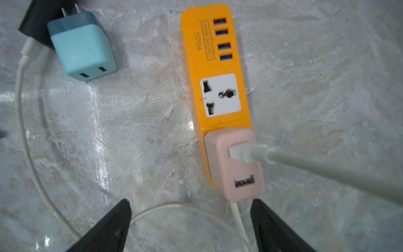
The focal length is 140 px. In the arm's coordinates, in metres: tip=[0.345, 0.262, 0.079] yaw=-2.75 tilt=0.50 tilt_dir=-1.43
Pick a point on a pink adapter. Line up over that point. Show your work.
Pink adapter: pixel (236, 167)
Going straight down, the gripper lands at: (186, 175)
Gap right in the image ≈ 0.024 m
Gap up in the image ≈ 0.027 m
Image right, in the arm's axes = (cos(yaw), sin(yaw)) = (cos(-2.75), sin(-2.75)) = (-0.924, -0.382)
Image up, in the arm's axes = (-sin(yaw), cos(yaw)) = (0.382, -0.924)
Move = gap right × image right + gap up × image up = 0.024 × (-0.924, -0.382) + 0.027 × (0.382, -0.924) = (-0.012, -0.034) m
New position = tip + move = (0.345, 0.262) + (-0.012, -0.034) = (0.333, 0.228) m
Length of the move = √((-0.012)² + (-0.034)²) = 0.036 m
Lined up already (within 0.02 m)? 0.036 ≥ 0.02, so no
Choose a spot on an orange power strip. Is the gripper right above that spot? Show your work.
Orange power strip: pixel (215, 66)
Going straight down, the gripper lands at: (186, 175)
Gap right in the image ≈ 0.023 m
Gap up in the image ≈ 0.103 m
Image right, in the arm's axes = (cos(yaw), sin(yaw)) = (cos(-2.75), sin(-2.75)) = (-0.924, -0.382)
Image up, in the arm's axes = (-sin(yaw), cos(yaw)) = (0.382, -0.924)
Move = gap right × image right + gap up × image up = 0.023 × (-0.924, -0.382) + 0.103 × (0.382, -0.924) = (0.018, -0.104) m
New position = tip + move = (0.345, 0.262) + (0.018, -0.104) = (0.363, 0.158) m
Length of the move = √(0.018² + (-0.104)²) = 0.106 m
Lined up (within 0.02 m)? 0.106 ≥ 0.02, so no
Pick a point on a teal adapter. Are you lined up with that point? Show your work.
Teal adapter: pixel (80, 50)
Going straight down, the gripper lands at: (186, 175)
Gap right in the image ≈ -0.096 m
Gap up in the image ≈ 0.112 m
Image right, in the arm's axes = (cos(yaw), sin(yaw)) = (cos(-2.75), sin(-2.75)) = (-0.924, -0.382)
Image up, in the arm's axes = (-sin(yaw), cos(yaw)) = (0.382, -0.924)
Move = gap right × image right + gap up × image up = -0.096 × (-0.924, -0.382) + 0.112 × (0.382, -0.924) = (0.131, -0.067) m
New position = tip + move = (0.345, 0.262) + (0.131, -0.067) = (0.476, 0.195) m
Length of the move = √(0.131² + (-0.067)²) = 0.147 m
Lined up (within 0.02 m)? 0.147 ≥ 0.02, so no
